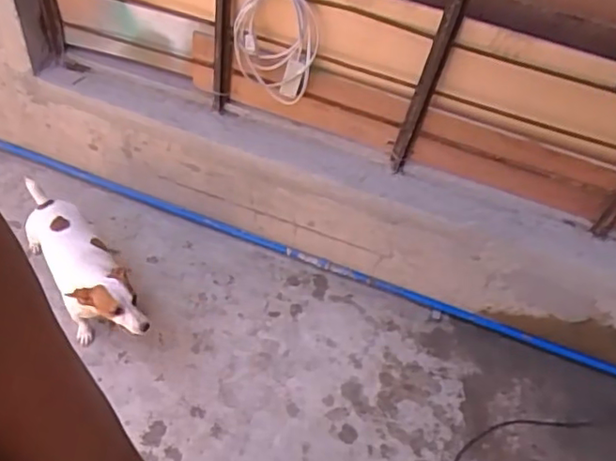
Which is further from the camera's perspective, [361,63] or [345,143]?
[345,143]

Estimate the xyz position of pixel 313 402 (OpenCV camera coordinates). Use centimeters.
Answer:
(1.1, 45.5, 160.8)

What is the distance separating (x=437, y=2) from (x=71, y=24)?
96.0 centimetres

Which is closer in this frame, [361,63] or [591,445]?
[361,63]

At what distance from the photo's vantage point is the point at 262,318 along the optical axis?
5.680 ft

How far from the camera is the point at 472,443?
159.7 cm

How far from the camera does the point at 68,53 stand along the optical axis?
1667 mm

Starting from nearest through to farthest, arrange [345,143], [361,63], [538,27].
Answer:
[538,27] → [361,63] → [345,143]

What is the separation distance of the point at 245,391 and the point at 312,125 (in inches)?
28.80

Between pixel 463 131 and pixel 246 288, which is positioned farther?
pixel 246 288

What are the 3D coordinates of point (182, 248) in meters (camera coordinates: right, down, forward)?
(-0.394, 0.055, 1.860)

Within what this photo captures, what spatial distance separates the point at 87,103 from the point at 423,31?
0.939 metres

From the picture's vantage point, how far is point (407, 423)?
1606mm

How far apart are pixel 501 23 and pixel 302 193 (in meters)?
0.656

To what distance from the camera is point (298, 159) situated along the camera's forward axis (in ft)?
5.513

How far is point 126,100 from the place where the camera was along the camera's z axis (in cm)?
166.4

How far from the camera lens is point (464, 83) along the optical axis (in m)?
1.389

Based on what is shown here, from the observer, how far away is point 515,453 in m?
1.591

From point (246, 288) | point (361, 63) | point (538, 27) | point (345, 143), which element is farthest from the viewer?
point (246, 288)

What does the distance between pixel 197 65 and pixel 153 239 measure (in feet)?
1.920

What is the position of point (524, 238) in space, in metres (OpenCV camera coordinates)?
(0.533, 0.018, 1.533)

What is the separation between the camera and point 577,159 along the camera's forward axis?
1.431 m

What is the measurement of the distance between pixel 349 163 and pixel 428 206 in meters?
0.237
